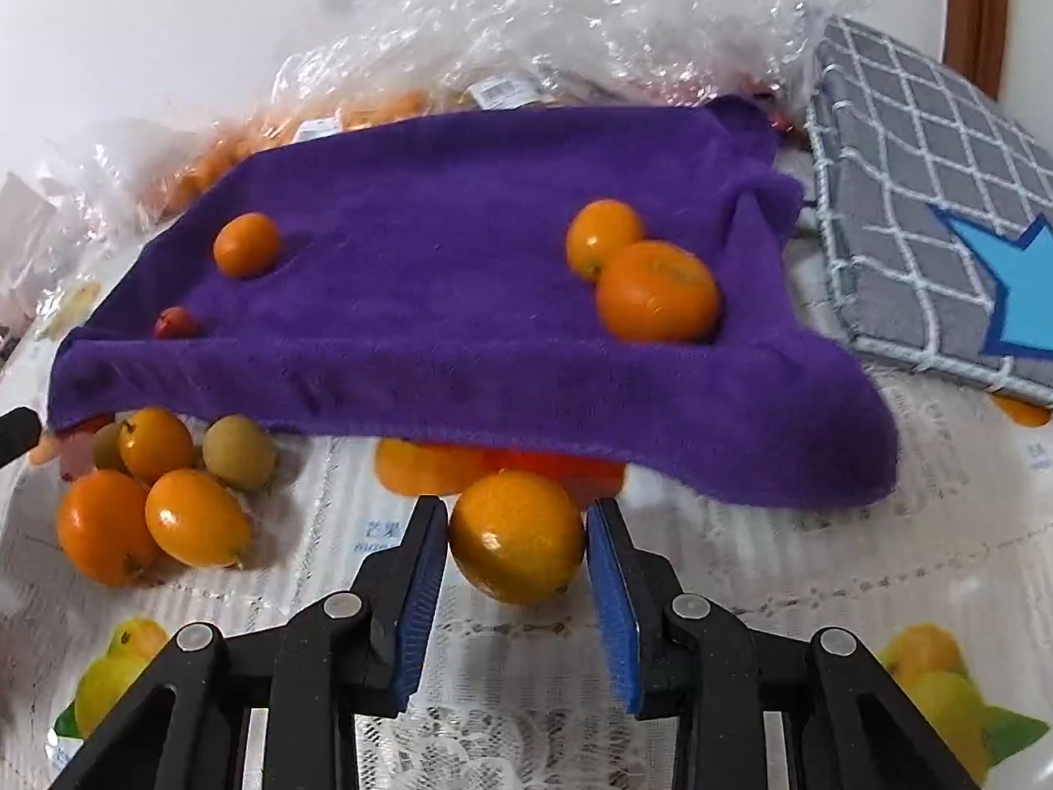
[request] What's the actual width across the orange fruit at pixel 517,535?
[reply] around 2.9 cm
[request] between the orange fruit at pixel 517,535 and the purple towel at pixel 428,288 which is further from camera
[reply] the purple towel
